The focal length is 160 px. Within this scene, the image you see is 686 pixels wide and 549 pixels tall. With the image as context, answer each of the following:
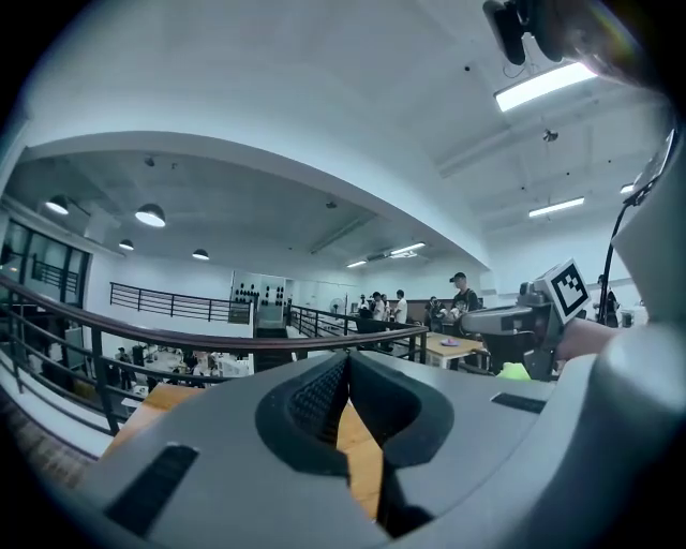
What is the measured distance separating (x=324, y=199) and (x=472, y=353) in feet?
12.102

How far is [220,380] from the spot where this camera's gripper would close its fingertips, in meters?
0.991

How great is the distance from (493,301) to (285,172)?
5215 mm

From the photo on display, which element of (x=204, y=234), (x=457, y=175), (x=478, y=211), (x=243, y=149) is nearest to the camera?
(x=243, y=149)

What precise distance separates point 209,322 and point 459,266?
860.1 cm

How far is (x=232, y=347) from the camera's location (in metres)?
0.691

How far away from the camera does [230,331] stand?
512.0 centimetres

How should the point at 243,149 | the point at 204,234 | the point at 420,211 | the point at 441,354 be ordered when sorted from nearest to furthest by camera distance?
the point at 243,149 → the point at 441,354 → the point at 420,211 → the point at 204,234

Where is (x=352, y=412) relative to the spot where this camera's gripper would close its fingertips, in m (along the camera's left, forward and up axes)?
(-0.025, 0.458, -0.542)

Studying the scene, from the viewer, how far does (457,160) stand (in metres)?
1.987

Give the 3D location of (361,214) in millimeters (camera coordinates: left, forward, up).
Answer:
(-430, 3881, 1452)

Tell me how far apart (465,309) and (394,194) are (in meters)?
1.944

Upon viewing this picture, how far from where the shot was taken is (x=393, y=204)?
56.22 inches

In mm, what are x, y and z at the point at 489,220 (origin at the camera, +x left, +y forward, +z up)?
(-3919, 3408, 1435)

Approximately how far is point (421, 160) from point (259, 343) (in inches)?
116.50

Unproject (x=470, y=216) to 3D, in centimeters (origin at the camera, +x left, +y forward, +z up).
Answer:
(-278.9, 296.5, 127.4)

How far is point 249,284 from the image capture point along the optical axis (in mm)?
6925

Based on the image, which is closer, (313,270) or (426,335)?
(426,335)

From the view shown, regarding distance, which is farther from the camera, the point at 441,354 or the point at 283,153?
the point at 441,354

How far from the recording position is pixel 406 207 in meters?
1.544

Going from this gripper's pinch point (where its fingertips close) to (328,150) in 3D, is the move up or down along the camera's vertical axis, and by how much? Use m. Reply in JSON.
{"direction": "up", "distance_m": 1.041}

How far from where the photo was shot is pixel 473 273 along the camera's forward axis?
3.962 meters

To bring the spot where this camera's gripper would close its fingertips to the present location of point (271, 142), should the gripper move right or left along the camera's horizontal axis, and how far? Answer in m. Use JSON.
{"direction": "left", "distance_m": 0.501}

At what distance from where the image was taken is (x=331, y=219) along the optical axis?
4236 mm

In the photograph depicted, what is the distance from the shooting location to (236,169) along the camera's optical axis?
7.629 feet

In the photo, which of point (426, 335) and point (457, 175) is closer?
point (426, 335)

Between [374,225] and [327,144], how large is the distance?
348.0 cm
